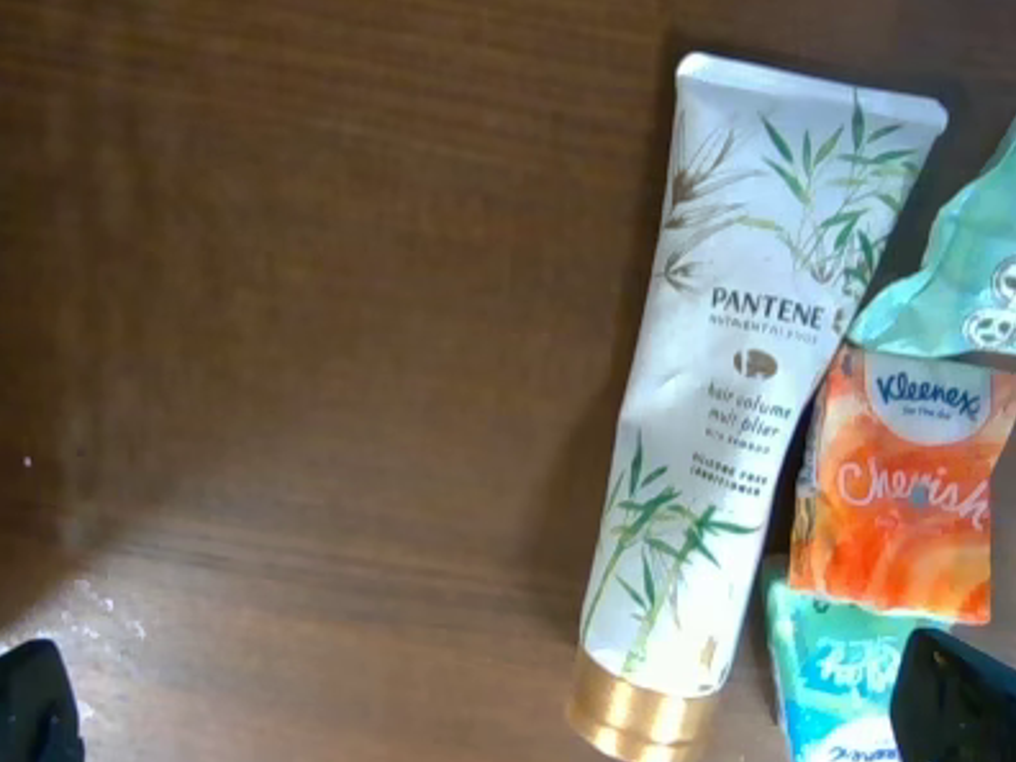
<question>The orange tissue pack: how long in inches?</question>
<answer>about 2.9 inches</answer>
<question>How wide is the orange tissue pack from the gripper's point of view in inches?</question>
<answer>about 2.0 inches</answer>
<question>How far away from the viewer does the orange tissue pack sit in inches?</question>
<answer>about 9.4 inches</answer>
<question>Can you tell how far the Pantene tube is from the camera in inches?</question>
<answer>about 9.2 inches</answer>
